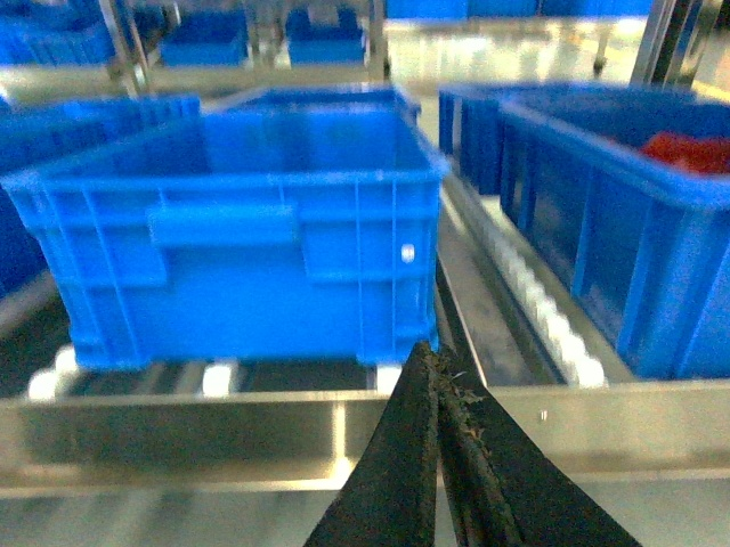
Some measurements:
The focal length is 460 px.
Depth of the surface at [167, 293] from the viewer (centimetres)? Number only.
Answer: 34.4
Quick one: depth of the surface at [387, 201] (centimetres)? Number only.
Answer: 31.6
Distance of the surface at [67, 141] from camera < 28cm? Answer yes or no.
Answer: no
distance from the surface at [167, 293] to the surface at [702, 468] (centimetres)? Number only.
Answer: 42.2
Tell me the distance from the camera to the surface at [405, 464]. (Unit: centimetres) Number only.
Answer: 6.5
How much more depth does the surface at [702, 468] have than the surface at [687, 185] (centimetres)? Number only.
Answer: 5.2
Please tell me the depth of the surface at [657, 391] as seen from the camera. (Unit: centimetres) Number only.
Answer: 32.1
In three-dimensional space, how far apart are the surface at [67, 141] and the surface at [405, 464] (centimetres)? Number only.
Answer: 76.8
